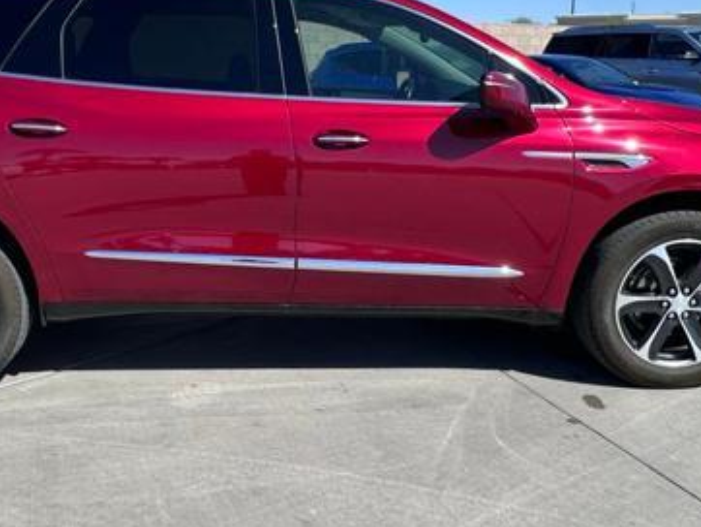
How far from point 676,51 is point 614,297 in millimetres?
12004

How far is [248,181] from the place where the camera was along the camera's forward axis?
3.37 metres

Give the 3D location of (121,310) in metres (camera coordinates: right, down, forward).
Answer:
(-1.02, 0.21, 3.59)

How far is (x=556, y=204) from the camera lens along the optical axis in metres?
3.57

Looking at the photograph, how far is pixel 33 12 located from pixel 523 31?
2774cm

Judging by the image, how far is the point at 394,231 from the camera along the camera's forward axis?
11.5 ft

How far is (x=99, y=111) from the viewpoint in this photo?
331 cm

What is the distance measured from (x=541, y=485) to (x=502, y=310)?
2.93 ft

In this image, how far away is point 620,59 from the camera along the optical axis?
14580mm

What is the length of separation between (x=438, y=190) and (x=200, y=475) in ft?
4.91

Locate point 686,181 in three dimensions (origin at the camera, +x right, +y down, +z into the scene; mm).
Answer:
(1455, -362, 3647)

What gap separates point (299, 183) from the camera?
339 centimetres

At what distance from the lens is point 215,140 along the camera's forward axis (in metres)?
3.33

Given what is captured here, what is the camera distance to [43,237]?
11.2 feet

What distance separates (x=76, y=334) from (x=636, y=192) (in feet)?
9.60

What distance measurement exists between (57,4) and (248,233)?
1.30m

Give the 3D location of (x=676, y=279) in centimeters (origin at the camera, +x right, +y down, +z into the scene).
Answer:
(146, 7, 379)

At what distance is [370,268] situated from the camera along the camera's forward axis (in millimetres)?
3540
